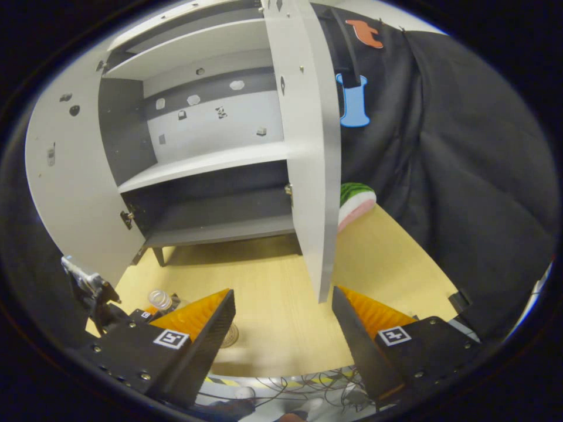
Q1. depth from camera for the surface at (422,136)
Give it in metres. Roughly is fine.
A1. 0.66

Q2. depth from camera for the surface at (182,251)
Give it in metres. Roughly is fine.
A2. 0.64

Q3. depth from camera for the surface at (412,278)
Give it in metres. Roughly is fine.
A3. 0.39

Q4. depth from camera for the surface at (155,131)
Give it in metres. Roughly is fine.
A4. 0.52

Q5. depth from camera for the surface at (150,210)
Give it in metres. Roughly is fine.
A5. 0.55

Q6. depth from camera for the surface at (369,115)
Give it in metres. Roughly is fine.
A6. 0.63

